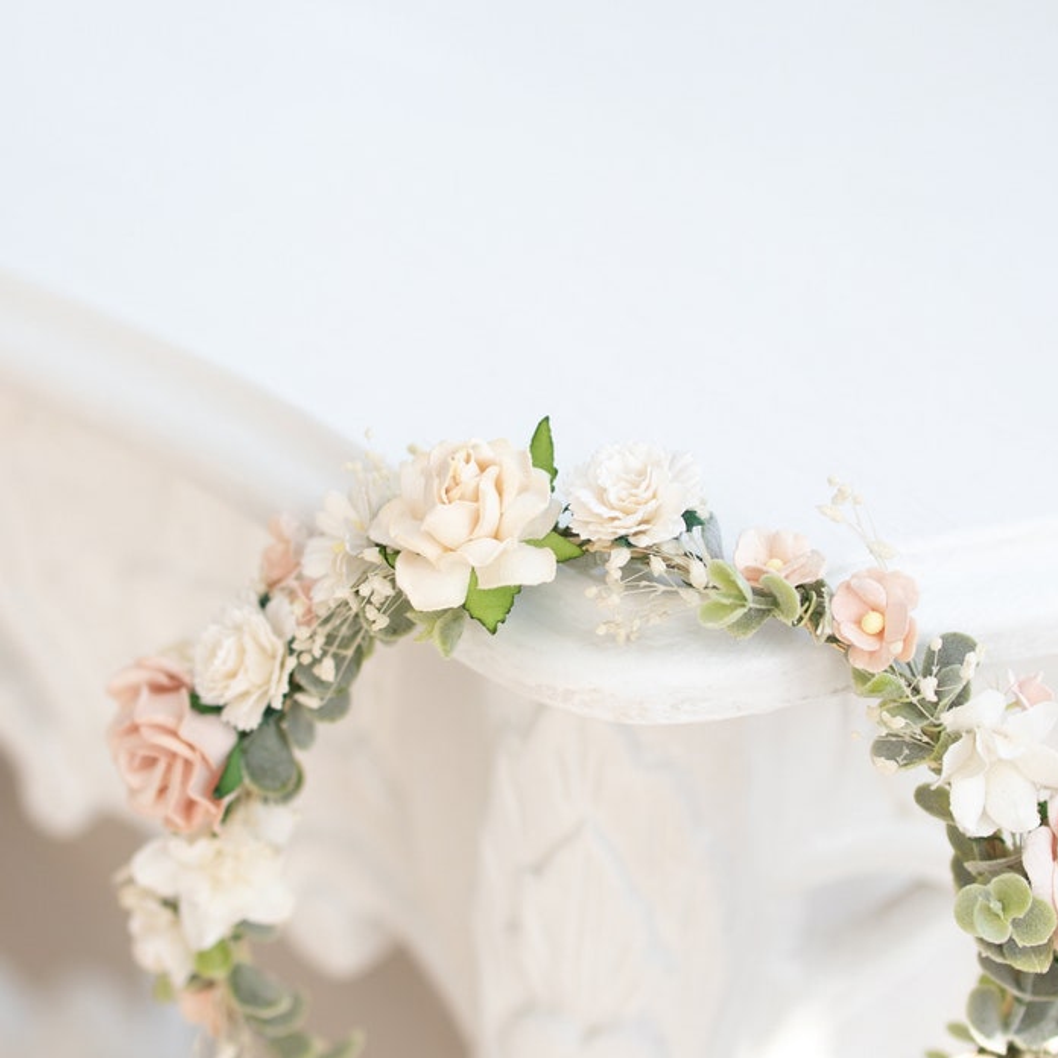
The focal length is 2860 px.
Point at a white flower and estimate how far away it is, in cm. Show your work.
Pixel: (468, 522)
Endpoints: (394, 569), (548, 482)
Apparent size = √((548 - 394)² + (569 - 482)²) = 177 px
True size ≈ 3.5 cm
Depth = focal length × true size / apparent size = 2860 × 3.5 / 177 = 56.6 cm
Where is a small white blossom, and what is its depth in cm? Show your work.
Pixel: (222, 874)
Endpoints: (158, 897), (283, 850)
Apparent size = √((283 - 158)² + (897 - 850)²) = 134 px
True size ≈ 3.0 cm
Depth = focal length × true size / apparent size = 2860 × 3.0 / 134 = 64.0 cm
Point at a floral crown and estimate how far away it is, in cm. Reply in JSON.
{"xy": [648, 564], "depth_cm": 57.3}
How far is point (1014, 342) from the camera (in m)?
0.603
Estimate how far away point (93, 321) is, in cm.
62.6
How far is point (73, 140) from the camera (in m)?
0.676
